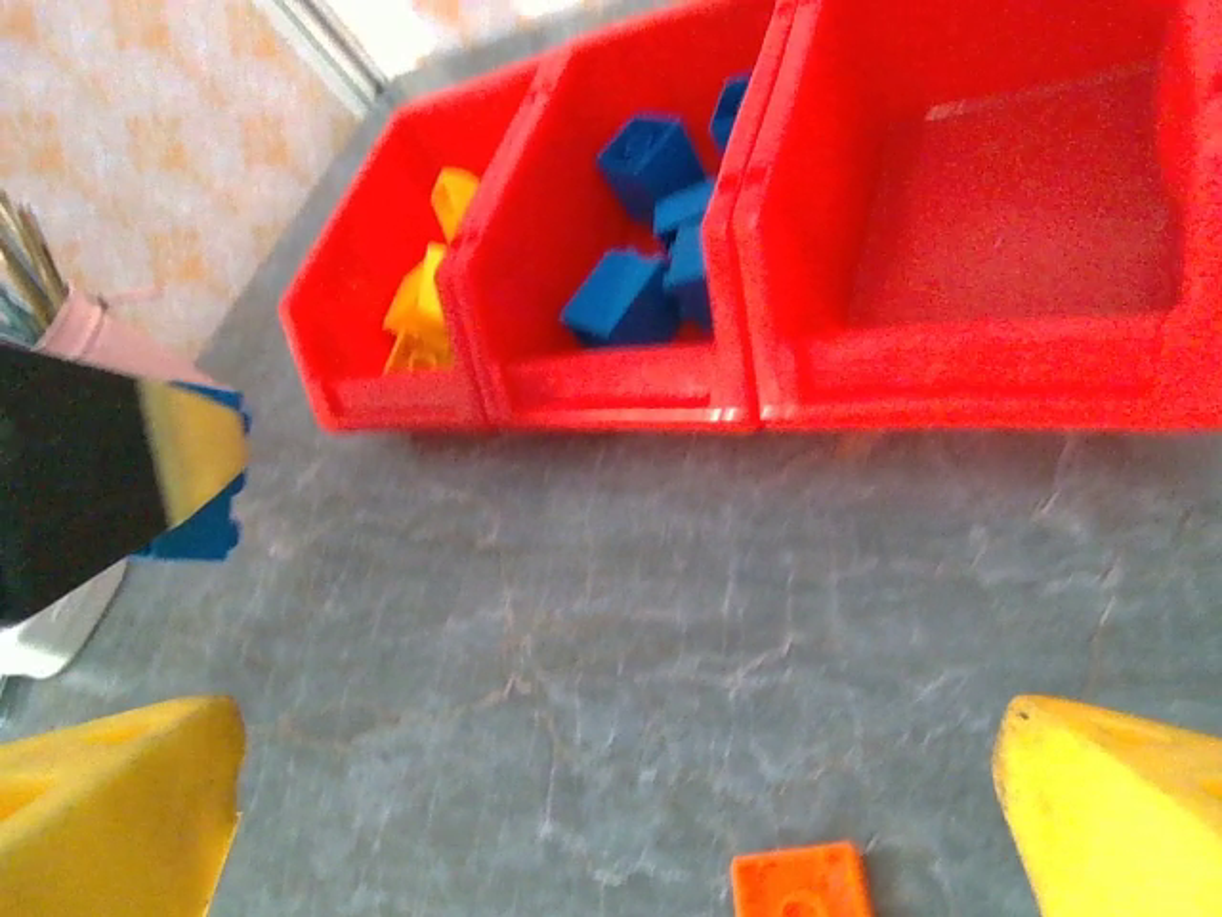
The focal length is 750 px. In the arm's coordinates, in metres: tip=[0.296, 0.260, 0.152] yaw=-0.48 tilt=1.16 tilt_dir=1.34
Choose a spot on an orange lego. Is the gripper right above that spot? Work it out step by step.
Orange lego: at (800, 885)
Going straight down, the gripper lands at: (892, 869)
Gap right in the image ≈ -0.021 m
Gap up in the image ≈ -0.004 m
Image right, in the arm's axes = (cos(yaw), sin(yaw)) = (cos(-0.48), sin(-0.48)) = (0.887, -0.462)
Image up, in the arm's axes = (-sin(yaw), cos(yaw)) = (0.462, 0.887)
Move = gap right · image right + gap up · image up = -0.021 · (0.887, -0.462) + (-0.004) · (0.462, 0.887) = (-0.020, 0.006) m
Goal = tip + move = (0.296, 0.260) + (-0.020, 0.006) = (0.276, 0.266) m
Distance to move = √((-0.020)² + 0.006²) = 0.021 m
Lined up (within 0.02 m)? 0.021 ≥ 0.02, so no
